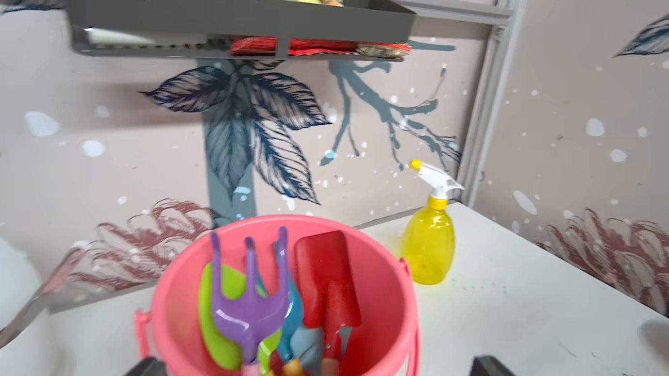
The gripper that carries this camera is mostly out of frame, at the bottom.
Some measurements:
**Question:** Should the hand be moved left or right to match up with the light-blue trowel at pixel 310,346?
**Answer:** left

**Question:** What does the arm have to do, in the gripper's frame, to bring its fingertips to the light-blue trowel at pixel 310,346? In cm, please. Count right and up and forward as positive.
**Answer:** -1.0, -21.5, 17.7

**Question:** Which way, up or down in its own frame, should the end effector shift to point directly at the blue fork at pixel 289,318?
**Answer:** down

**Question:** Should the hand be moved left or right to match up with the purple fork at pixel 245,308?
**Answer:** left

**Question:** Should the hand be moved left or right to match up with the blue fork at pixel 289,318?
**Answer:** left

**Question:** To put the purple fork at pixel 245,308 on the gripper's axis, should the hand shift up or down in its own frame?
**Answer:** down

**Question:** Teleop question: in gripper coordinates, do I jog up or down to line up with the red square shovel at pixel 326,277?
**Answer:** down

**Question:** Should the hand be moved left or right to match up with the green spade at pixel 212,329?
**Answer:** left

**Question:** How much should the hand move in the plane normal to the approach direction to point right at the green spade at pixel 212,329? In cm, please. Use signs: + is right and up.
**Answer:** -10.1, -16.7

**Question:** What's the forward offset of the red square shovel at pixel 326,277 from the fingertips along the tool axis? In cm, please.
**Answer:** 21.3

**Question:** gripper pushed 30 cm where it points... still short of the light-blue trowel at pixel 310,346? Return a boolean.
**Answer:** false

